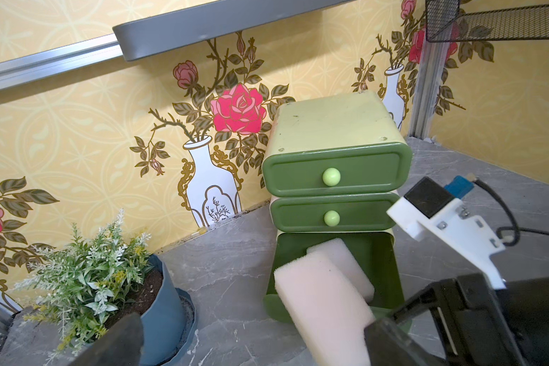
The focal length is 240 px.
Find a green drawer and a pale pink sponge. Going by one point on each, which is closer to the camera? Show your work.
Green drawer: pixel (297, 214), depth ≈ 36.1 cm
Pale pink sponge: pixel (330, 312), depth ≈ 23.3 cm
Comparison: 23.3 < 36.1
Closer to the camera: pale pink sponge
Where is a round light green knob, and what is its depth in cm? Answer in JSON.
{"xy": [332, 175], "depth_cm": 30.6}
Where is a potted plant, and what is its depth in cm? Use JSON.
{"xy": [101, 278], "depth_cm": 29.3}
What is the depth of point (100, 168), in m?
0.474
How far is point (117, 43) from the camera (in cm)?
37.8
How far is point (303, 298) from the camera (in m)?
0.246
